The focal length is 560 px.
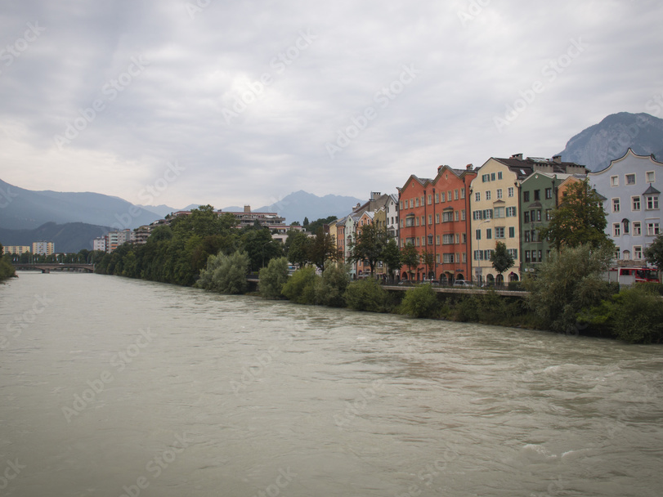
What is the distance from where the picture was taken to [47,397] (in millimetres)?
18555

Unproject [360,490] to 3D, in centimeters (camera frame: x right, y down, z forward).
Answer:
(60, 508, 1192)

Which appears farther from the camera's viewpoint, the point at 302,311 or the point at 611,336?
the point at 302,311

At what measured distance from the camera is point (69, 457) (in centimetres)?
1319

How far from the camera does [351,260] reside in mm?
65423

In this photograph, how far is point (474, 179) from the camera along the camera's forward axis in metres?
67.0

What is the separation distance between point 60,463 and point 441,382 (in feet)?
45.5

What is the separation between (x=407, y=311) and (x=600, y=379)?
2494 cm

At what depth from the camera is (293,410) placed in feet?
58.1

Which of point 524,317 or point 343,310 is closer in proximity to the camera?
point 524,317

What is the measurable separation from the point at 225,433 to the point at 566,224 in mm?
33984

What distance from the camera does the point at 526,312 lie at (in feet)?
129

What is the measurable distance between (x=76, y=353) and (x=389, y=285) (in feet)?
104

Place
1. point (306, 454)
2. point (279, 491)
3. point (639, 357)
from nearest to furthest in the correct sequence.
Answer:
1. point (279, 491)
2. point (306, 454)
3. point (639, 357)

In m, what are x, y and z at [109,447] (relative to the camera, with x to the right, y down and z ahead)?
(-5.55, 4.97, 13.96)

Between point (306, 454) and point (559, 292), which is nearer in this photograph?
point (306, 454)

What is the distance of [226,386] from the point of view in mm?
20771

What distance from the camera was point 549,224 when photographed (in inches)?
1704

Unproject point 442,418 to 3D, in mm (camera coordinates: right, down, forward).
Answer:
(3329, 5088, 17043)

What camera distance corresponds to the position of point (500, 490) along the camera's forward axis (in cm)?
1193

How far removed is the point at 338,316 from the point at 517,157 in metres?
34.3

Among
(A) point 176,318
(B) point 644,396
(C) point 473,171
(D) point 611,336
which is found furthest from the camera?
(C) point 473,171

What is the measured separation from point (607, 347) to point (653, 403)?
12.0m
